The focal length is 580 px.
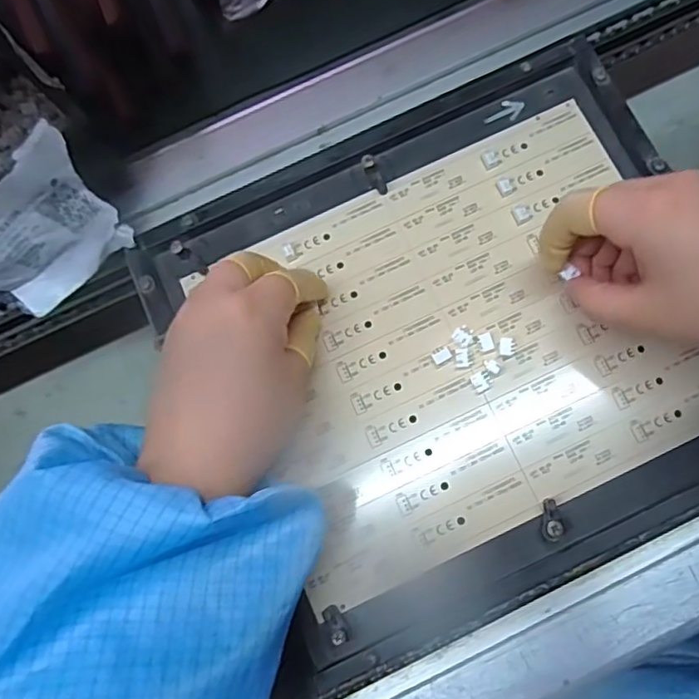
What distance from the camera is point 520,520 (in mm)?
292

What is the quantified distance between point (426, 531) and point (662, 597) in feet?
0.40

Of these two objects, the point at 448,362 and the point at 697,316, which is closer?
the point at 697,316

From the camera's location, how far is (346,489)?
31.3cm

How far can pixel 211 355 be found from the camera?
262 mm

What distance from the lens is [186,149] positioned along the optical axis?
0.38 metres

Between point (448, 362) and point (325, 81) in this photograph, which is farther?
point (325, 81)

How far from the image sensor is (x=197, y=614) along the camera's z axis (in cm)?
23.7

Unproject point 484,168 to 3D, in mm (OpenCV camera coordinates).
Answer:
(84, -108, 345)

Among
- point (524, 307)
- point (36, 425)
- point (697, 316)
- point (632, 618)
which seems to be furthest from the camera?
point (36, 425)

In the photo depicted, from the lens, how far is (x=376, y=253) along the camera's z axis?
13.59 inches

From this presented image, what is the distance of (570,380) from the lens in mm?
304

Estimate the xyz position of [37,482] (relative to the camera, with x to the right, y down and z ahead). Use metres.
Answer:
(-0.106, 0.048, 0.222)

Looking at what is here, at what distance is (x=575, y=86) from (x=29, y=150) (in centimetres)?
29.7

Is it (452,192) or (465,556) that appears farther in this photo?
(452,192)

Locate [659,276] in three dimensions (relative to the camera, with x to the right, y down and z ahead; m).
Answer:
(0.133, -0.030, 0.229)

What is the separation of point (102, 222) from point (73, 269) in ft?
0.12

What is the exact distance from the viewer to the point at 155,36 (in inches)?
15.56

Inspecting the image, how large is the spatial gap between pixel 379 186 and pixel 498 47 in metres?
0.11

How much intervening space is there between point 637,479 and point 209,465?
21.4 cm

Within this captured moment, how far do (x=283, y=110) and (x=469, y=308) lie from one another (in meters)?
0.17

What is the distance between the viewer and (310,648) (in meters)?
0.30

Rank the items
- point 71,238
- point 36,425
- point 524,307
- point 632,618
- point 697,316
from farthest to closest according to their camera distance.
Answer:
1. point 36,425
2. point 71,238
3. point 524,307
4. point 632,618
5. point 697,316
